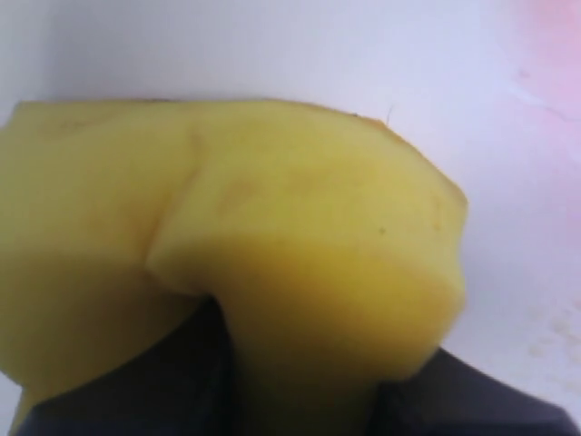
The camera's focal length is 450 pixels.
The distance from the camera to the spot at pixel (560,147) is four inches.
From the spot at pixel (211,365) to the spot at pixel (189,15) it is three inches.
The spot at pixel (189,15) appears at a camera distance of four inches.
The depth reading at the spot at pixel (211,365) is three inches.
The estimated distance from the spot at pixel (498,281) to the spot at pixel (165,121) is four inches.
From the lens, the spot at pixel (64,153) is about four inches away.
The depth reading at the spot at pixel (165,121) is four inches.
